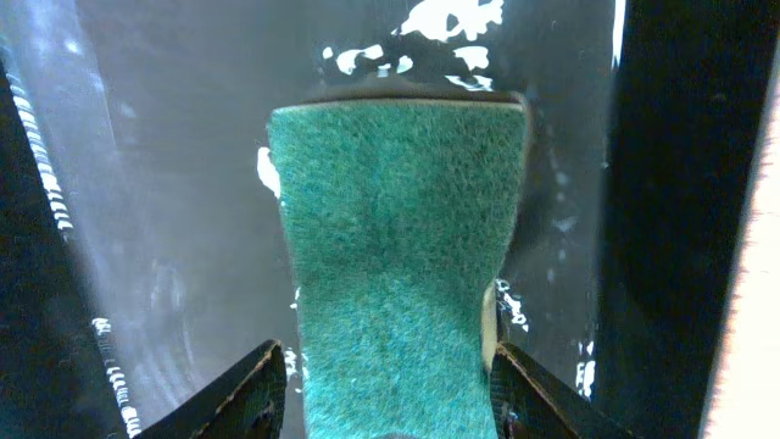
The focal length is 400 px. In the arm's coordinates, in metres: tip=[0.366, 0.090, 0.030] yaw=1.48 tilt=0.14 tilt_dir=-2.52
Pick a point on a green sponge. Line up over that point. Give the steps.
Green sponge: pixel (399, 168)
Spot straight below the gripper: (396, 293)
Gap right in the image: about 0.000 m
Gap up in the image: about 0.043 m
Image right, in the arm's axes = (cos(yaw), sin(yaw)) = (cos(1.48), sin(1.48)) = (0.091, 0.996)
Image up, in the arm's axes = (-sin(yaw), cos(yaw)) = (-0.996, 0.091)
Move = gap right * image right + gap up * image up = 0.000 * (0.091, 0.996) + 0.043 * (-0.996, 0.091) = (-0.043, 0.004) m
Target = tip + move = (0.366, 0.090) + (-0.043, 0.004) = (0.323, 0.094) m
Distance to move = sqrt((-0.043)^2 + 0.004^2) = 0.043 m
Lined up before moving (within 0.02 m)? 0.043 >= 0.02, so no
